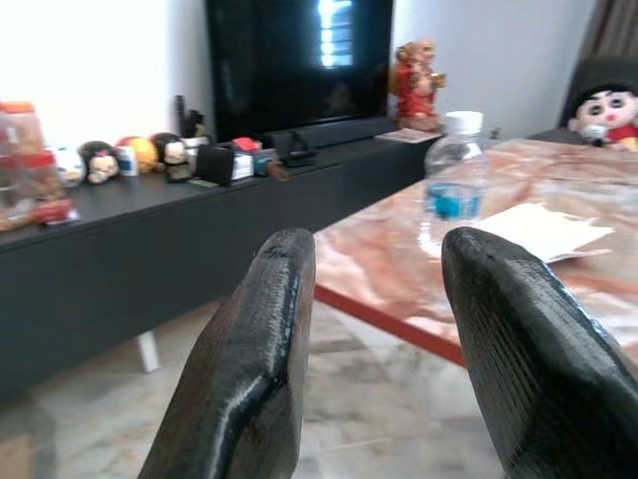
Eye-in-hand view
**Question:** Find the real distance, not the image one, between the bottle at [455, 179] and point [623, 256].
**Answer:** 7.8in

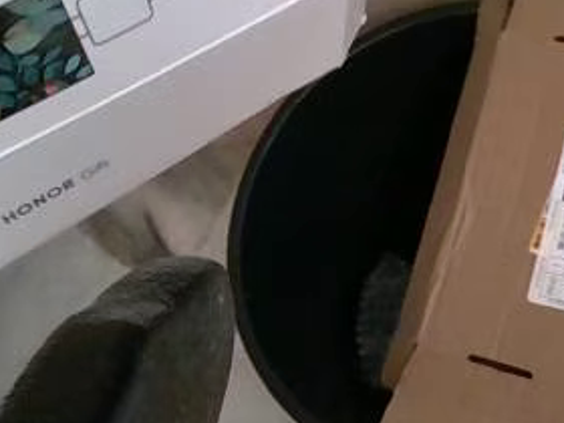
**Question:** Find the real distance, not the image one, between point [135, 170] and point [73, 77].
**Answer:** 1.8in

